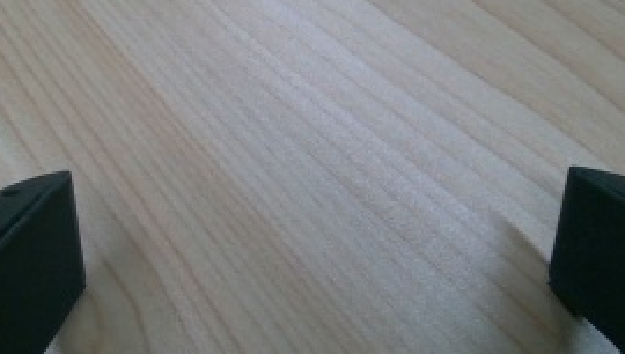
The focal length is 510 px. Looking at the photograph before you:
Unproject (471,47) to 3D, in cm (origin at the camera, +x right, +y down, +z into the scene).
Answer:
(3.8, -3.2, 12.4)

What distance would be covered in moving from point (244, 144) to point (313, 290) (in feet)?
0.113

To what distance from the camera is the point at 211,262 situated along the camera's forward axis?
9.8 centimetres

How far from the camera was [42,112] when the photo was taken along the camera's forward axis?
0.356 ft

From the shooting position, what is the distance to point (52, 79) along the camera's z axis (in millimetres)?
112

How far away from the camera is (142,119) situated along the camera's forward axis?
11.0 centimetres

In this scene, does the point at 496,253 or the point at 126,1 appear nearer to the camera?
the point at 496,253

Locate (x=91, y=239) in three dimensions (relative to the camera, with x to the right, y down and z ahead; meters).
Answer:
(-0.044, 0.012, 0.098)

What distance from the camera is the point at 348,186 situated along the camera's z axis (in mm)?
106

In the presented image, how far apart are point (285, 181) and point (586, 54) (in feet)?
0.264

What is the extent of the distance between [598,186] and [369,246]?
0.041 m

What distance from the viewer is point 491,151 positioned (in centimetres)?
11.2

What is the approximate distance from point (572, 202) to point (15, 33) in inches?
4.96

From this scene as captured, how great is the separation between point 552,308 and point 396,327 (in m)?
0.030

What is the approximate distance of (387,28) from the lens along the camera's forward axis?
0.410ft

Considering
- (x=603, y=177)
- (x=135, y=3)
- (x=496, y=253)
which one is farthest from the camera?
(x=135, y=3)

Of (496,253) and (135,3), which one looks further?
(135,3)

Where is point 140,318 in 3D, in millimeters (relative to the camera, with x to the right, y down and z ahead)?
(-32, 26, 92)

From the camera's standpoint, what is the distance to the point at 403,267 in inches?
3.94

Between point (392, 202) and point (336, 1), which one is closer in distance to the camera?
point (392, 202)

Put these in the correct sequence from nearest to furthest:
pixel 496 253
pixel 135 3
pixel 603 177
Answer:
pixel 603 177 → pixel 496 253 → pixel 135 3

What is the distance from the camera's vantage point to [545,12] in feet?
0.428

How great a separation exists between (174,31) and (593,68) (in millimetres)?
101
